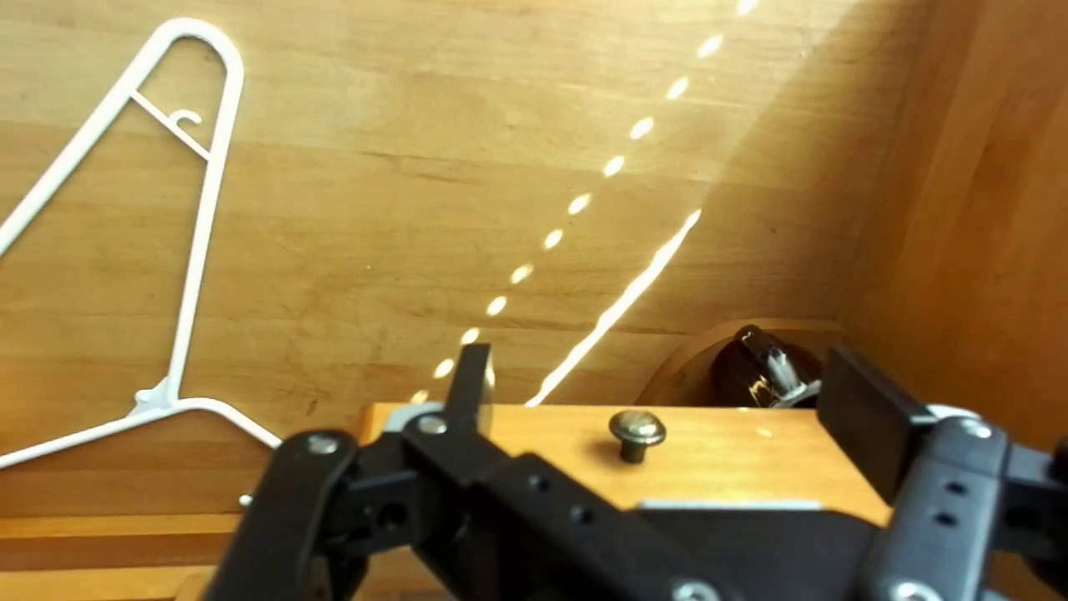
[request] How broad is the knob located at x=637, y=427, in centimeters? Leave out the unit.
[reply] 1.7
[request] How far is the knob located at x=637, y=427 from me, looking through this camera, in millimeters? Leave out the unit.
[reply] 229
